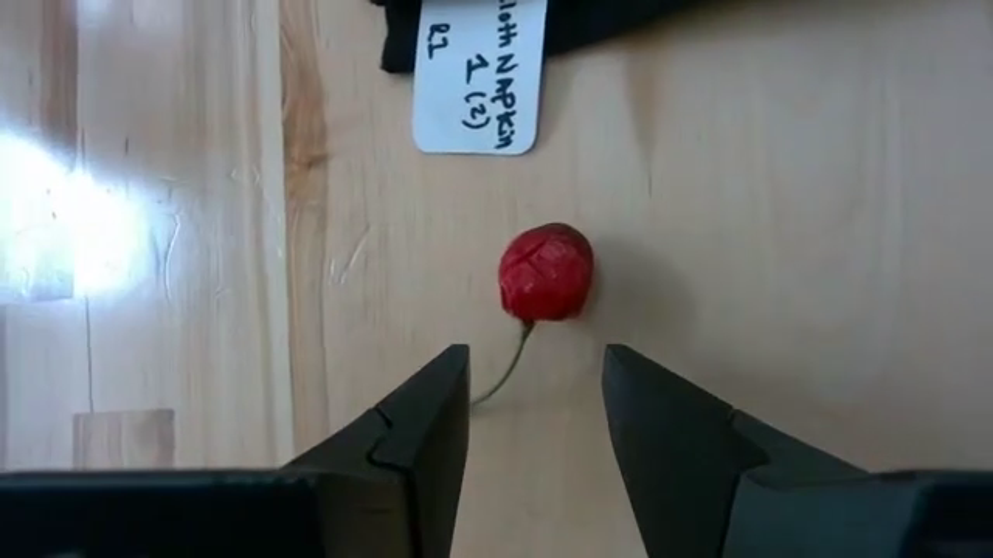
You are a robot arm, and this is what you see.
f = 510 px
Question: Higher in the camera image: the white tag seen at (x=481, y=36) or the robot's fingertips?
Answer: the white tag seen at (x=481, y=36)

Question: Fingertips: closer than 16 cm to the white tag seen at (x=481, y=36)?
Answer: yes

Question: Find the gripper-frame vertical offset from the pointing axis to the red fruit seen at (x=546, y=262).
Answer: 2.2 cm up

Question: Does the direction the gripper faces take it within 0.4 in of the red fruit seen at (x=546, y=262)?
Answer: no

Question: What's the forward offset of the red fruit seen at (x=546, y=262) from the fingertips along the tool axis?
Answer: 0.9 cm

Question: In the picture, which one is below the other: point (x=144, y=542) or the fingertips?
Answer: point (x=144, y=542)

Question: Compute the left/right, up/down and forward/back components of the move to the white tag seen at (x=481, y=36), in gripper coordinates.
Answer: 1.5 cm left, 7.2 cm up and 5.3 cm forward

